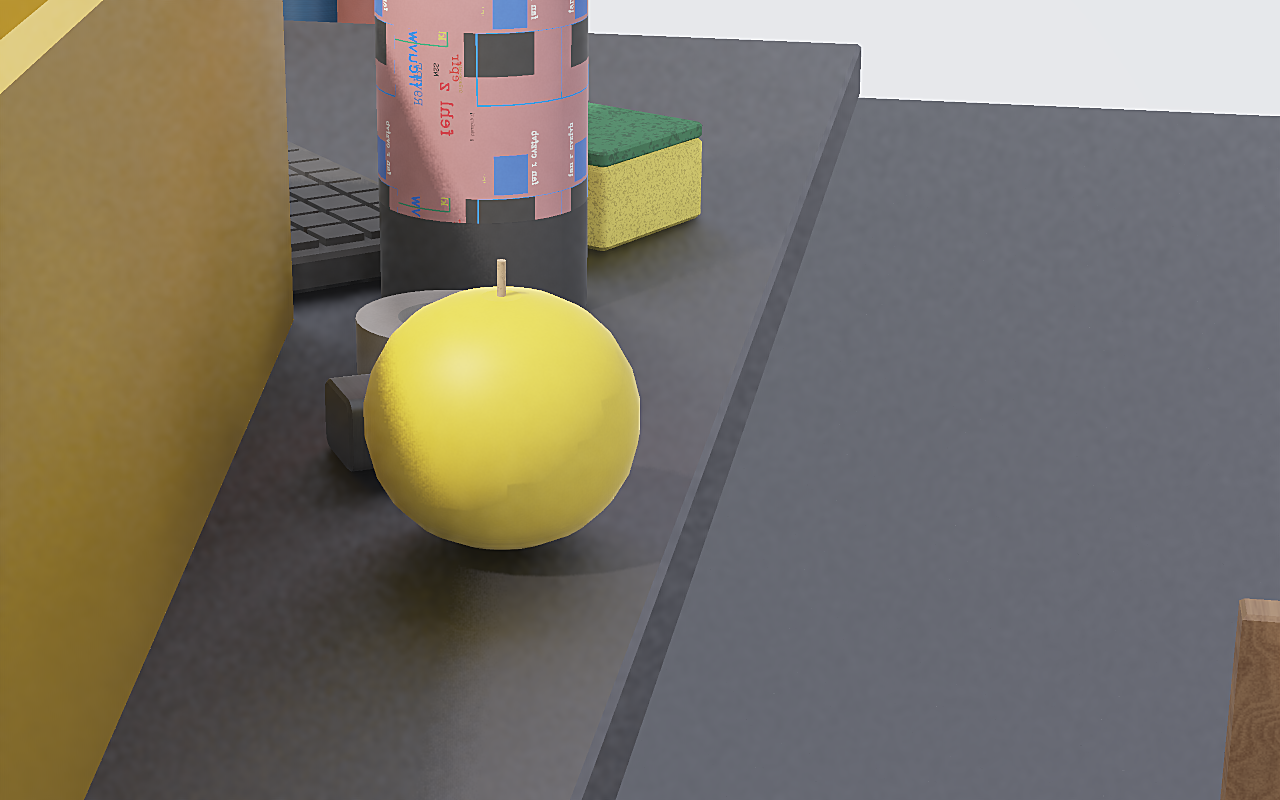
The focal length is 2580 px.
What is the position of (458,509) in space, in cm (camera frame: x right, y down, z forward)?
(-4.9, 3.0, 70.1)

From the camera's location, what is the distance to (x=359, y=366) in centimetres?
87.0

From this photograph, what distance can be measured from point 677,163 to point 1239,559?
6.739 ft

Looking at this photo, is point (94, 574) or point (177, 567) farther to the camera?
point (177, 567)

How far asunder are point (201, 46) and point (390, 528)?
0.483ft

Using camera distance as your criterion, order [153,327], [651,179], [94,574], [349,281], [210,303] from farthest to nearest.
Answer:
[651,179] → [349,281] → [210,303] → [153,327] → [94,574]

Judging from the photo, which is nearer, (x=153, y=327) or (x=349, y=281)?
(x=153, y=327)

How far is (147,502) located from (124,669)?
4.8 cm

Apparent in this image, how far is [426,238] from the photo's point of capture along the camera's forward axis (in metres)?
0.914

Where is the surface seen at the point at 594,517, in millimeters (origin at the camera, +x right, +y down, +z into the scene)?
(-13, 33, 725)

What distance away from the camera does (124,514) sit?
24.82 inches

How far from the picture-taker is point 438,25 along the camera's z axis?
886mm

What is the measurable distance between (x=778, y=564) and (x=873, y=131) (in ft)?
7.080

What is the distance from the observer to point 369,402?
0.715m

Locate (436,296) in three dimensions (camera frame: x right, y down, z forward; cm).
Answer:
(-7.1, -3.6, 89.6)

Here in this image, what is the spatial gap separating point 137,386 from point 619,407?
0.136 meters

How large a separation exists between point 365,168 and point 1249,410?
2.499m

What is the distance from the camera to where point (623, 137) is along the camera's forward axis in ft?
3.380

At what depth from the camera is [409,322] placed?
717mm

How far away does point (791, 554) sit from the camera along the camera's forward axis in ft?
9.732

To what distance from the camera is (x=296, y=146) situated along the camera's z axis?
1.120m

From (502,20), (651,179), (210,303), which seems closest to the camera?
(210,303)

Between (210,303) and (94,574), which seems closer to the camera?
(94,574)
